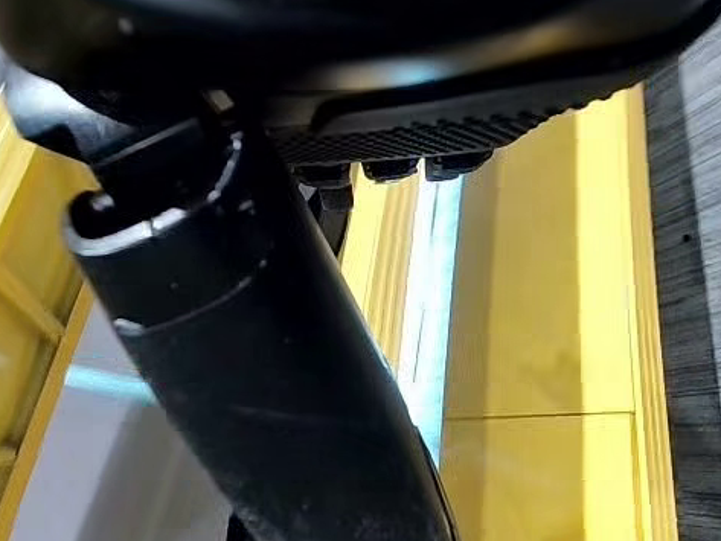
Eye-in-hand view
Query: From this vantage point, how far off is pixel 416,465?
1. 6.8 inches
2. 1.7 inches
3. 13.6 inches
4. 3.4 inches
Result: 4
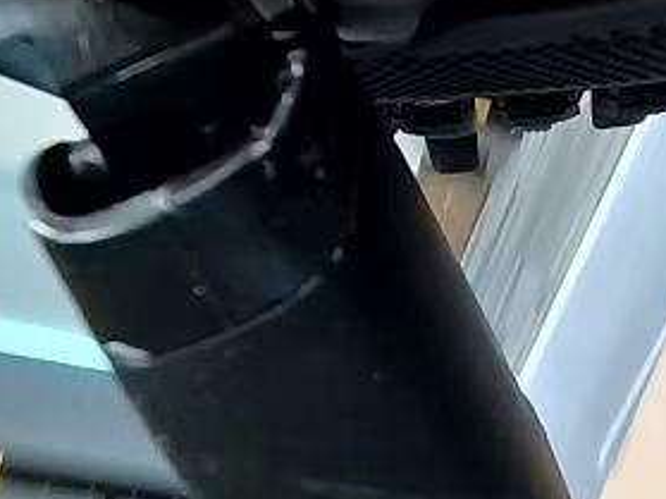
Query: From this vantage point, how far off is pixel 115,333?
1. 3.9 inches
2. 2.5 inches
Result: 2
